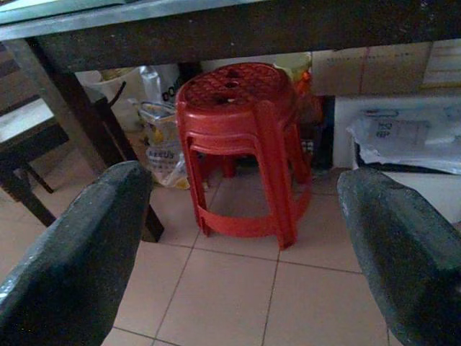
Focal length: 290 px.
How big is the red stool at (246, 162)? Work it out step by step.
Physical size ≈ 48.9 cm
Edge pixels: (228, 65), (261, 236)
Size in pixels = √((261 - 228)² + (236 - 65)²) = 174 px
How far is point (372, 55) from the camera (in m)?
0.813
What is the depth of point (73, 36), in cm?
50.6
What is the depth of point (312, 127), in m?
1.021
